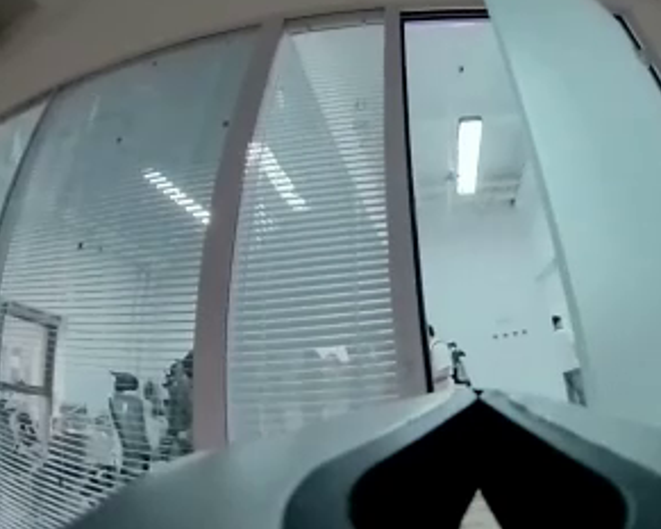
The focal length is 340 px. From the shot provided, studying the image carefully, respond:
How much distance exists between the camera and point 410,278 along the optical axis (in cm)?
73.4

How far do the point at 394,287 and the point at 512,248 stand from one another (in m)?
3.05

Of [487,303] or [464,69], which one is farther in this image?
[487,303]

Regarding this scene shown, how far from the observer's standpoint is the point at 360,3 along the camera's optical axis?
3.590 ft

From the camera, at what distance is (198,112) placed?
1109 mm

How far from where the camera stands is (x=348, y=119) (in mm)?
929

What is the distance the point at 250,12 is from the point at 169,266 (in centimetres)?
102.1

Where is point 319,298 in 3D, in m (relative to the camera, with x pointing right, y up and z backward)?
(-0.026, -0.075, -0.800)

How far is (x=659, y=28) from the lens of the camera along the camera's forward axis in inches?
27.31

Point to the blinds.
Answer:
[123,303]

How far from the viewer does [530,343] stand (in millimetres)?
2913

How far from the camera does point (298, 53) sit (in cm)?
109.4

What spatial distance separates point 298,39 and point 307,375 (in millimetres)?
1075

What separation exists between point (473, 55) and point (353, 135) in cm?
228.6

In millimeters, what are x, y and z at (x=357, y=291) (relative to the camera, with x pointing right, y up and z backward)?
(58, -60, -774)

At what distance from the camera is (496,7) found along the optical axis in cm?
32.1

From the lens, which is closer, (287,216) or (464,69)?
(287,216)

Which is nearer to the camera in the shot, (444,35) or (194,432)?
(194,432)
